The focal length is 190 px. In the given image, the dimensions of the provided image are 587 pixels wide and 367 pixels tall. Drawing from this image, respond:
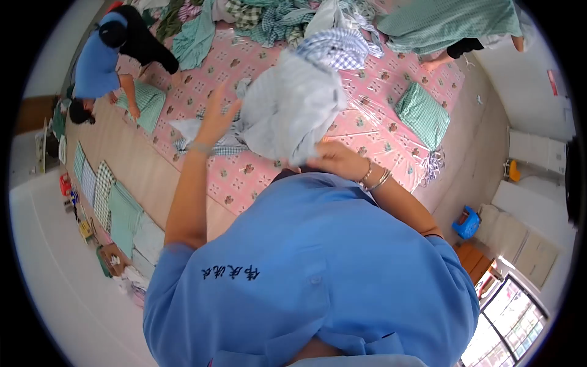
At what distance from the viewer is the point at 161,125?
1.24 meters

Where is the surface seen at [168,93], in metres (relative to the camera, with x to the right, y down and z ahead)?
(-1.076, -0.761, 1.180)

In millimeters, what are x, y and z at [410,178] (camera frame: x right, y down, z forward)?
(947, -48, 1335)

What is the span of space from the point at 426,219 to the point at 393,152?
114.1 centimetres

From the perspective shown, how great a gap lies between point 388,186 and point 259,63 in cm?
127.7

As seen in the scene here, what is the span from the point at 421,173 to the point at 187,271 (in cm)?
167.5

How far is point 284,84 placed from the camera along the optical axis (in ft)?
1.29

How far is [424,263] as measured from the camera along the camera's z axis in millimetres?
162

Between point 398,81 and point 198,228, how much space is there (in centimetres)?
159.1

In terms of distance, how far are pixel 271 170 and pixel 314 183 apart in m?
0.96

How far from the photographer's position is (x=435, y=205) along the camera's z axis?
5.564ft

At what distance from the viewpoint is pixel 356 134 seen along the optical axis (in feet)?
4.14

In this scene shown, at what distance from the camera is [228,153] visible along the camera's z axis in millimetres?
1299

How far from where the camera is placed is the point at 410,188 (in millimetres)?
1356

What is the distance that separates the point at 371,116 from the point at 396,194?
1.10 m

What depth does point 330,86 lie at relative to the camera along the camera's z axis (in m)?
0.38

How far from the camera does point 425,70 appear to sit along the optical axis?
1134mm

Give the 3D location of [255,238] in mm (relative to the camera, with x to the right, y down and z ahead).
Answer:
(-49, 67, 219)
